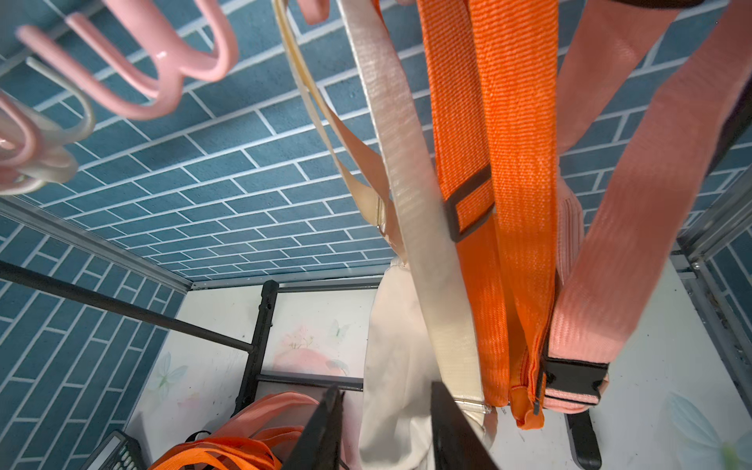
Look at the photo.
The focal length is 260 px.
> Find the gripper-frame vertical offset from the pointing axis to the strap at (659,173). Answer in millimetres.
up 65 mm
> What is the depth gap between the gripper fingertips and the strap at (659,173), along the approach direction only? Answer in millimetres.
about 42 mm
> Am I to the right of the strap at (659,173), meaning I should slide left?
no
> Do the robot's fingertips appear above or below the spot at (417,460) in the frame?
above
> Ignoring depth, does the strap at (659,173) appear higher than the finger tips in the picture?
yes
